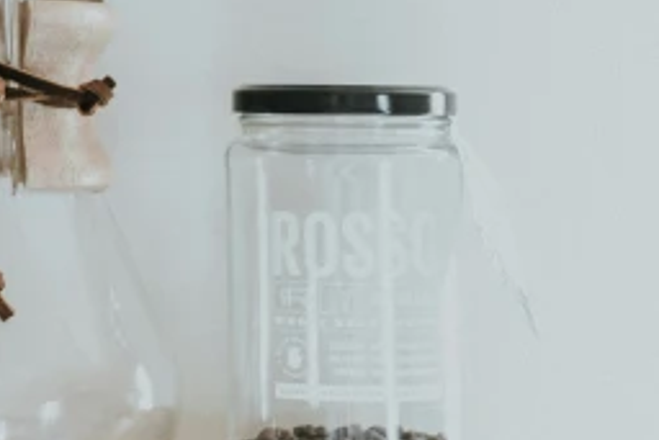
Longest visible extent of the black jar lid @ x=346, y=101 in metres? 0.08
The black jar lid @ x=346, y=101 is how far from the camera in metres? 1.21
